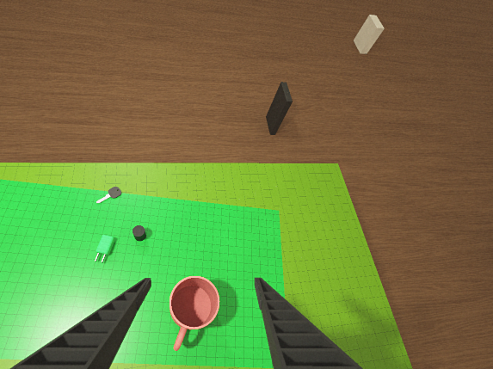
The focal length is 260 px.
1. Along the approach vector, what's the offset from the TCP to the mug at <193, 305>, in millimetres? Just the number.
304
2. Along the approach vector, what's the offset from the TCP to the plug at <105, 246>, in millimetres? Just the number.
332
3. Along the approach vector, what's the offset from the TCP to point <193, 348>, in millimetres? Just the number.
262
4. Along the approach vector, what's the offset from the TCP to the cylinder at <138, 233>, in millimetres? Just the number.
347
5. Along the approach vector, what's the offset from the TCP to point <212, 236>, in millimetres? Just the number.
403
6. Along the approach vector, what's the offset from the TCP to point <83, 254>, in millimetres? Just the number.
331
